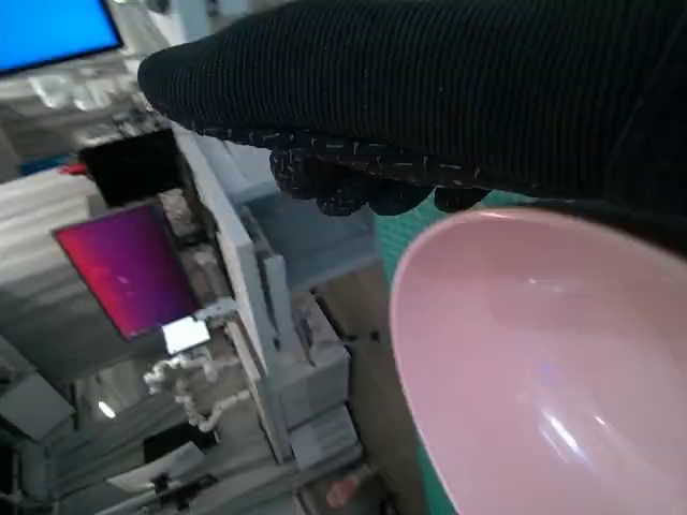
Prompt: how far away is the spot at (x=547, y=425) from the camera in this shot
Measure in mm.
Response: I'd estimate 167mm.

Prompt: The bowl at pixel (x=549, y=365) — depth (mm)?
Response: Estimated at 162mm.

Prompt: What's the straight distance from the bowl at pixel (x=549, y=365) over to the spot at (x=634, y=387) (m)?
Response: They're about 0.029m apart.

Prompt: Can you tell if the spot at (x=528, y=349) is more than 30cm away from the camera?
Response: No.

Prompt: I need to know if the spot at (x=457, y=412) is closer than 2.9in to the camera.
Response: No.

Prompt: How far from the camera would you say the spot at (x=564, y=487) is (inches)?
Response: Depth: 6.3in.

